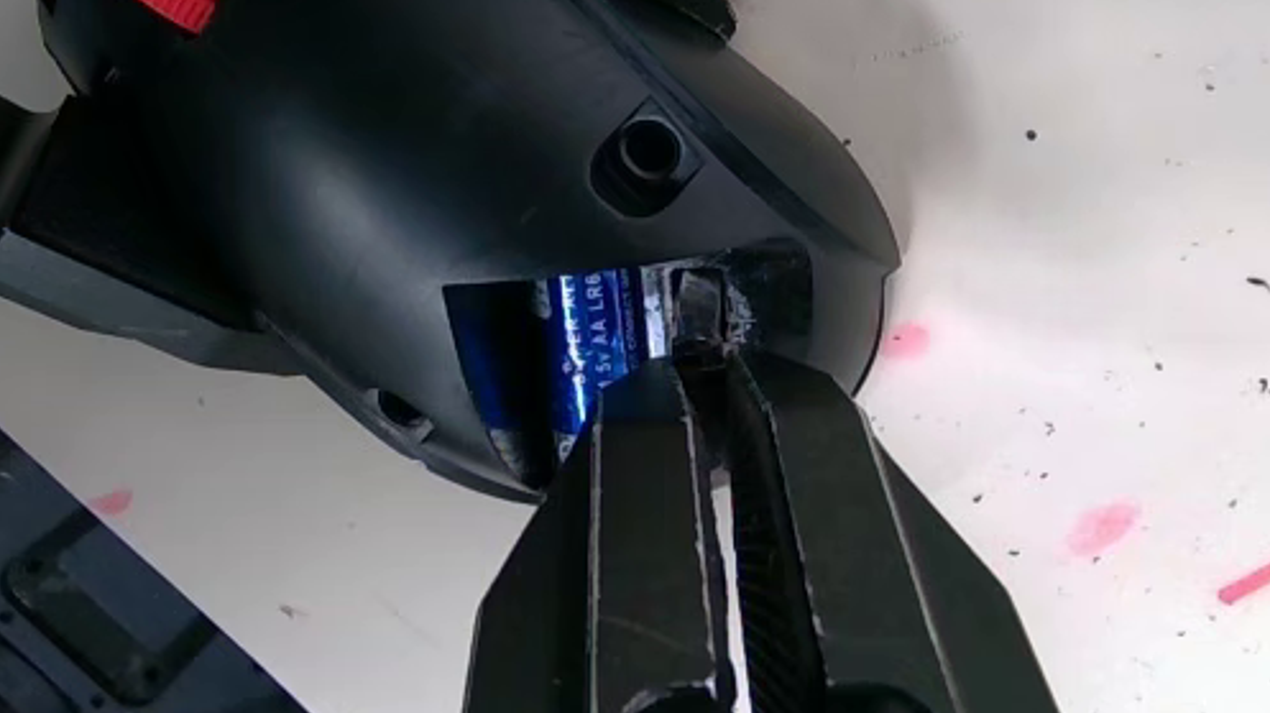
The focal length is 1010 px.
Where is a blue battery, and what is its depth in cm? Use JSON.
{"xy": [594, 315], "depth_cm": 11.0}
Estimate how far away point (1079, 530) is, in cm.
13.2
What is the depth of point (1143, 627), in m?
0.136
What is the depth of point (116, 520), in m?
0.170
